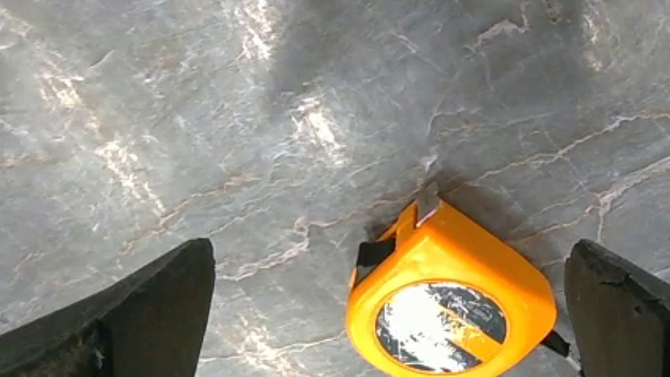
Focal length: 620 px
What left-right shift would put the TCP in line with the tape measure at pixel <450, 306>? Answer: right: 1.8 cm
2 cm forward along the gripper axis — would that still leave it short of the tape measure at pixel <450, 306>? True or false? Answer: false
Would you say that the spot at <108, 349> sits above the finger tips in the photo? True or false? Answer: false
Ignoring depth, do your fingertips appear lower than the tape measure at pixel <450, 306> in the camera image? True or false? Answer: false
